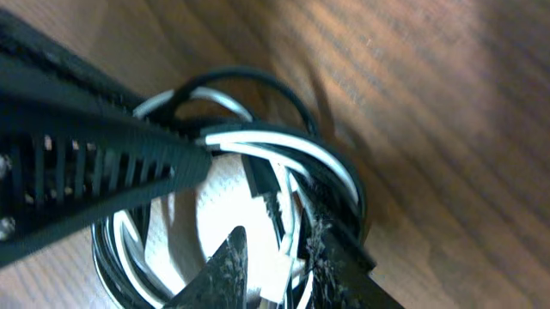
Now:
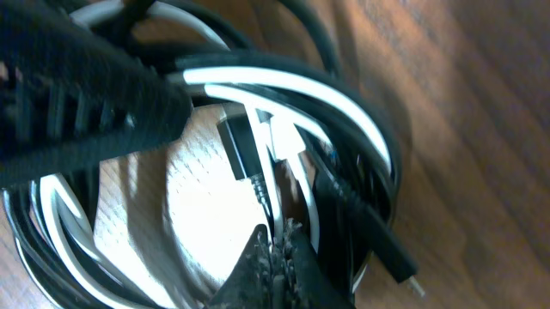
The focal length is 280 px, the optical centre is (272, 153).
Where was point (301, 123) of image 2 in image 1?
[289, 164]
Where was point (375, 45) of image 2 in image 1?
[344, 103]
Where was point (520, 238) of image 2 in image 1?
[472, 244]
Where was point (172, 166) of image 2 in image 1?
[200, 200]
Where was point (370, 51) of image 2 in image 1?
[341, 107]
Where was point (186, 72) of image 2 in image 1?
[207, 136]
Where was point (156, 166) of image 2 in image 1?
[189, 201]
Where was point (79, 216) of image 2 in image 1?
[136, 240]
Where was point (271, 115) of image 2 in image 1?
[268, 160]
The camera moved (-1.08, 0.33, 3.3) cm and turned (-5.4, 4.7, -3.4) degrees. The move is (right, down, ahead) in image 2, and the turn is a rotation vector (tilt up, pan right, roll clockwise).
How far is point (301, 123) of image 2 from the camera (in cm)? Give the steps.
In image 1: (289, 164)
Lens distortion: small
Without the rotation = (289, 164) rotated by (5.4, -4.7, 3.4) degrees = (266, 138)
Parallax in x = 266 - 301 = -35 px
Pixels from centre = 266 - 272 = -6 px
Depth = (focal length · move right - pixels from centre · move ahead) / parallax = (280 · (-1.08) - (-6) · 3.3) / (-35) = (-302.4 - (-19.8)) / (-35) = -282.6 / (-35) = 8.1 cm
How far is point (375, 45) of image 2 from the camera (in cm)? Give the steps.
In image 1: (344, 103)
Lens distortion: small
Without the rotation = (344, 103) rotated by (5.4, -4.7, 3.4) degrees = (325, 80)
Parallax in x = 325 - 375 = -50 px
Pixels from centre = 325 - 272 = 53 px
Depth = (focal length · move right - pixels from centre · move ahead) / parallax = (280 · (-1.08) - 53 · 3.3) / (-50) = (-302.4 - 174.9) / (-50) = -477.3 / (-50) = 9.5 cm
